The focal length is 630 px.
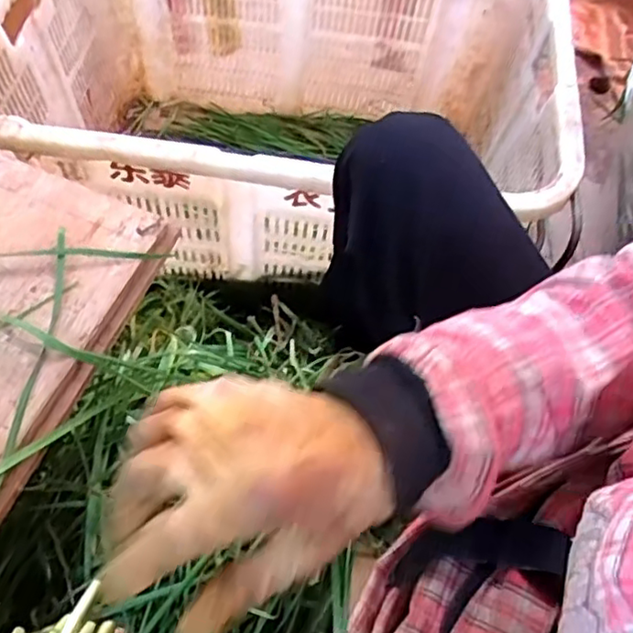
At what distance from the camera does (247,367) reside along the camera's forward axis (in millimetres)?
598

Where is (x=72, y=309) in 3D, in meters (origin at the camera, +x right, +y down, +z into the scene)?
(-0.187, -0.006, 0.472)

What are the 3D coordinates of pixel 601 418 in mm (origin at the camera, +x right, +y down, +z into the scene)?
(150, 53, 347)

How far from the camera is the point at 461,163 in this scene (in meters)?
0.498

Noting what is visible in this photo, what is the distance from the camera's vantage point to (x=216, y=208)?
0.685 m

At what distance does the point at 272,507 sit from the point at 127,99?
98.1cm

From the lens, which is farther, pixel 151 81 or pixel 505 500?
pixel 151 81

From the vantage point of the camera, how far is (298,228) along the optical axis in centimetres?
71.1

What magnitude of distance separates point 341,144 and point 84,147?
53.5 centimetres

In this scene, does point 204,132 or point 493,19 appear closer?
point 493,19

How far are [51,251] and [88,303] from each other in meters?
0.056

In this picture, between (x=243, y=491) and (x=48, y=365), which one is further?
(x=48, y=365)

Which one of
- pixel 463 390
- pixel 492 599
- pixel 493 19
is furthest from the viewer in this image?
pixel 493 19

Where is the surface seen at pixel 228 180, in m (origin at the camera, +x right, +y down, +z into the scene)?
(-0.089, -0.137, 0.628)

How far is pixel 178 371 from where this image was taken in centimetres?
59.1

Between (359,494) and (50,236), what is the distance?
0.359 m

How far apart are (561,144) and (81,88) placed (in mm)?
679

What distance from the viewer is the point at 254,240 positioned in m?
0.735

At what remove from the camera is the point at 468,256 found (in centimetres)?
51.3

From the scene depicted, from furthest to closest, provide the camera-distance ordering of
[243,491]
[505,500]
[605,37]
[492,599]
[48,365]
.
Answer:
1. [605,37]
2. [48,365]
3. [505,500]
4. [492,599]
5. [243,491]

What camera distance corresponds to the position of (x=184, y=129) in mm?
1056

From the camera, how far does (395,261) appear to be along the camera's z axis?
1.690 ft

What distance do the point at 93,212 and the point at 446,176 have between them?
0.950 ft
